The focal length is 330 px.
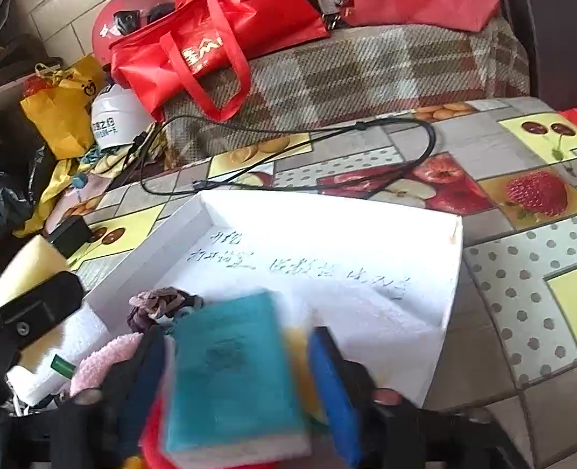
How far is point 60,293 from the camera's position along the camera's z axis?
10.8 cm

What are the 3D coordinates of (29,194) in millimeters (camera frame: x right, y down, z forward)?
(-696, -119, 697)

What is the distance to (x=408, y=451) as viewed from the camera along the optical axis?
0.192ft

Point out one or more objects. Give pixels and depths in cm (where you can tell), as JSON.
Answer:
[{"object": "black cable", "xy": [294, 151]}, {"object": "tray", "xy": [401, 270], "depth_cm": 22.4}, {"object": "fruit-patterned tablecloth", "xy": [563, 260]}, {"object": "dark scrunchie", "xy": [160, 303], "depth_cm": 21.6}, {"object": "teal tissue pack", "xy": [236, 377], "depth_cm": 10.9}]

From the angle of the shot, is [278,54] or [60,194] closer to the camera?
[278,54]

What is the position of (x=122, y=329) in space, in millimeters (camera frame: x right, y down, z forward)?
(-138, 81, 248)

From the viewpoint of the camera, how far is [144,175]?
665 mm

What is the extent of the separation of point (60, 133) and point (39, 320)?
79.1cm

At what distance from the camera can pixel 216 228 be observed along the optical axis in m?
0.330

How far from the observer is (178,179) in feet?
1.578

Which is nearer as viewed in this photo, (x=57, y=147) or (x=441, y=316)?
(x=441, y=316)

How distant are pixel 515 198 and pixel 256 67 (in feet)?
1.499

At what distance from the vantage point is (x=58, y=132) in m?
0.657

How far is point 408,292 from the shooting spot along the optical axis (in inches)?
8.20

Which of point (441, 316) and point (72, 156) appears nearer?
point (441, 316)

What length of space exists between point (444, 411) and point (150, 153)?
715 millimetres

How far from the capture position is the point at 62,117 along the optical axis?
0.637 meters

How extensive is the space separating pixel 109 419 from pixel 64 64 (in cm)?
112.0
